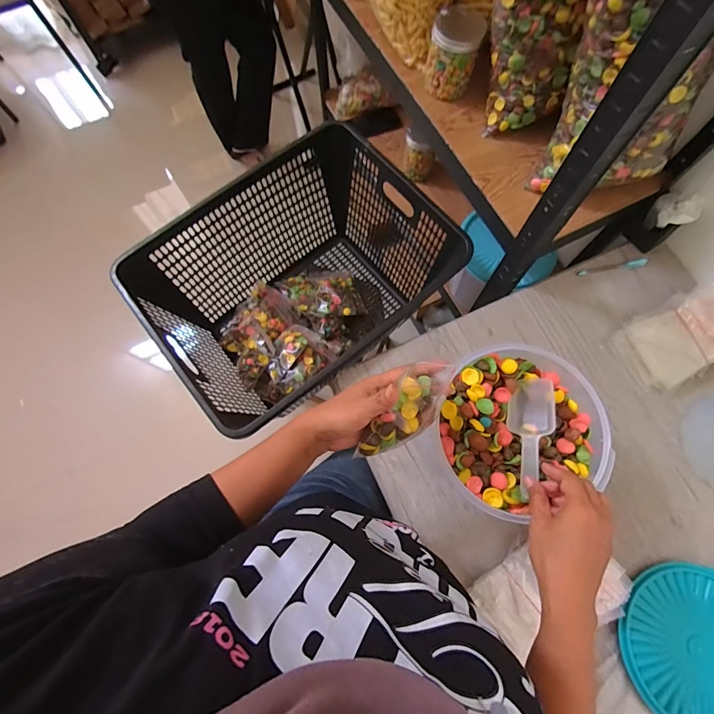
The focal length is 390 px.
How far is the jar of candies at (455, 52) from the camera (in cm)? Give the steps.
Opposite edges: (467, 5), (435, 98)
Real size ~ 17.3 cm
Size in pixels = sqrt((467 - 435)**2 + (98 - 5)**2) = 98 px
Depth = focal length * real size / size in pixels = 390 * 17.3 / 98 = 68.8 cm
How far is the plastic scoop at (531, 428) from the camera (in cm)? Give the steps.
Opposite edges: (527, 380), (527, 501)
Real size ~ 15.0 cm
Size in pixels = 501 - 380 = 121 px
Depth = focal length * real size / size in pixels = 390 * 15.0 / 121 = 48.3 cm
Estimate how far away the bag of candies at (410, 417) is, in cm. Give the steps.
Opposite edges: (354, 455), (453, 367)
Real size ~ 14.3 cm
Size in pixels = sqrt((453 - 354)**2 + (455 - 367)**2) = 132 px
Depth = focal length * real size / size in pixels = 390 * 14.3 / 132 = 42.2 cm
